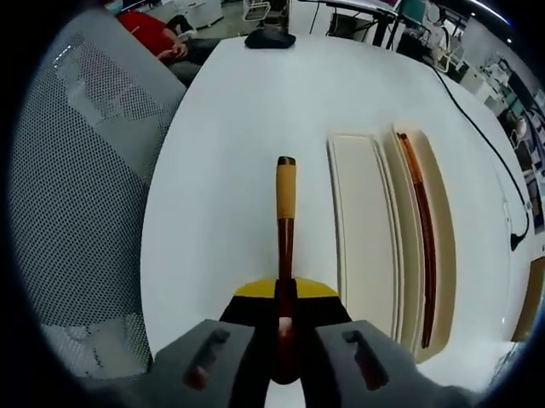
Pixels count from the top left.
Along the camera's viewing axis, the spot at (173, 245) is 131 millimetres out.
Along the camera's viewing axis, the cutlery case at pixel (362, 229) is 134 millimetres out.
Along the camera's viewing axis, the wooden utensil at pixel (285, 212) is 132 millimetres out.
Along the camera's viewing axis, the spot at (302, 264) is 127 millimetres out.
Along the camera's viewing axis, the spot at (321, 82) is 206 millimetres out.
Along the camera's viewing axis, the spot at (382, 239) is 131 millimetres out.
